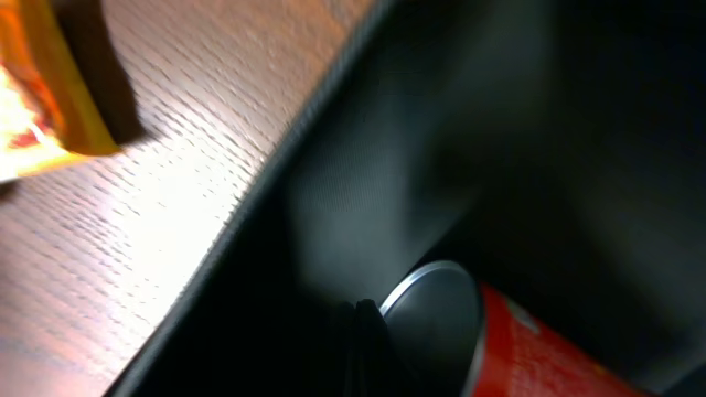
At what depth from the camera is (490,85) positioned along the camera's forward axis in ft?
0.40

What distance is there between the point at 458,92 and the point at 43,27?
0.13m

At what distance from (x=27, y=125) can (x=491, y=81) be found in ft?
0.48

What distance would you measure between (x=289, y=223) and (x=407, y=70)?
71 millimetres

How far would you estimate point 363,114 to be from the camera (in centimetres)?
12.6

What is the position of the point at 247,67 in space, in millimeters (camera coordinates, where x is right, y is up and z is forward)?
(-35, 44, 122)

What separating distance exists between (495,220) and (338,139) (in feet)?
0.22

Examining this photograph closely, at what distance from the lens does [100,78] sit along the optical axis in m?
0.12

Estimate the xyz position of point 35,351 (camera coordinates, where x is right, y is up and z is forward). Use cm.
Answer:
(-14.1, -6.9, 15.9)

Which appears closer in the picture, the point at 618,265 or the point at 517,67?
the point at 517,67

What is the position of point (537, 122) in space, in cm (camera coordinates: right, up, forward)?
(6.7, 2.6, 12.7)

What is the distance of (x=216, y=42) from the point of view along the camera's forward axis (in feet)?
0.39

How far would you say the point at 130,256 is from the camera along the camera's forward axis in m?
0.14

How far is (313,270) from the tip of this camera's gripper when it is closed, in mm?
52

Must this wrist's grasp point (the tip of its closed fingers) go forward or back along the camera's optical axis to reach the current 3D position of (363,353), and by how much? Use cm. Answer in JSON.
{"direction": "back", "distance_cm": 2.9}

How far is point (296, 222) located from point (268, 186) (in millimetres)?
17

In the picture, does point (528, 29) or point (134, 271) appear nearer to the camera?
point (528, 29)

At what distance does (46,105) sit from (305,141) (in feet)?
0.26

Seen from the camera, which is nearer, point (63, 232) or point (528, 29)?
point (528, 29)

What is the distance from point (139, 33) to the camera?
4.71 inches

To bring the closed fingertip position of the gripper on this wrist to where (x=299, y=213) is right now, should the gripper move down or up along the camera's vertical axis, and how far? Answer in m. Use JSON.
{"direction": "up", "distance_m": 0.028}

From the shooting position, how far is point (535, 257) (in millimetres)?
142

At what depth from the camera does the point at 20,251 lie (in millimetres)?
144

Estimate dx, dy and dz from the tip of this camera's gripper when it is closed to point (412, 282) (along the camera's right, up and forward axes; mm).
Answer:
(25, 1, 46)

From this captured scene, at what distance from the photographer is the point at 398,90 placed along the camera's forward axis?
12.4 centimetres
